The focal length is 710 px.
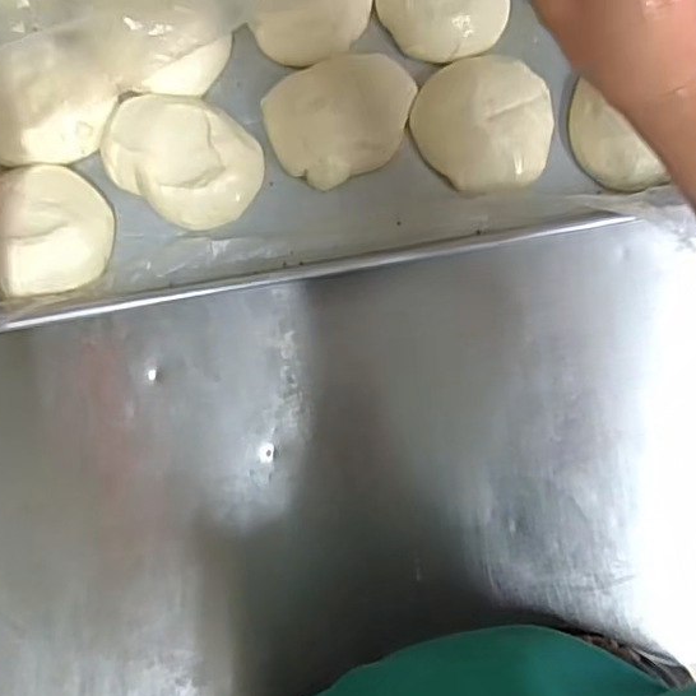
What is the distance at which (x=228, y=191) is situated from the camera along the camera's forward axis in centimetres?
52.2

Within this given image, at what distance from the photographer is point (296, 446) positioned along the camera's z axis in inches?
21.61

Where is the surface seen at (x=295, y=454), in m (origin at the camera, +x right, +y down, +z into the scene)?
(-0.040, 0.080, 0.549)

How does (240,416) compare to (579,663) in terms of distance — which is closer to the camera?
(579,663)

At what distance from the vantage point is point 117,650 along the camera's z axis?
1.750 ft

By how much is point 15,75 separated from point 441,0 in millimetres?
324

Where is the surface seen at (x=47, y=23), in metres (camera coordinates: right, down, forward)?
(-0.213, -0.231, 0.496)

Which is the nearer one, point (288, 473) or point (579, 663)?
point (579, 663)

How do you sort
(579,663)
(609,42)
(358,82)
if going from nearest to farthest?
(609,42) < (579,663) < (358,82)

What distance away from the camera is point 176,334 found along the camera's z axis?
0.542 meters

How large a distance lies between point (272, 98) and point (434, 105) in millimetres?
125

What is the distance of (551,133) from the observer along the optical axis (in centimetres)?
55.1

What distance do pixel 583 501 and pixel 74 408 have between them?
1.285 ft

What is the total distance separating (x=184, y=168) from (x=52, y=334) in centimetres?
16.1

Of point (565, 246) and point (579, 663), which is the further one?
point (565, 246)

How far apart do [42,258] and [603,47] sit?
1.279ft

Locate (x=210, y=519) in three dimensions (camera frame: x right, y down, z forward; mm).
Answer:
(-101, 126, 535)

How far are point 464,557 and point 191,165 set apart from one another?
35.6cm

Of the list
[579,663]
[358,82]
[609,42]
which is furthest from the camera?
[358,82]

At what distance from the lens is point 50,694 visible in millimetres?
530

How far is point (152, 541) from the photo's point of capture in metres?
0.533

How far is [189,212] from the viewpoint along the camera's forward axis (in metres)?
0.526

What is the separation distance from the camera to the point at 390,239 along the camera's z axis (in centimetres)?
55.7
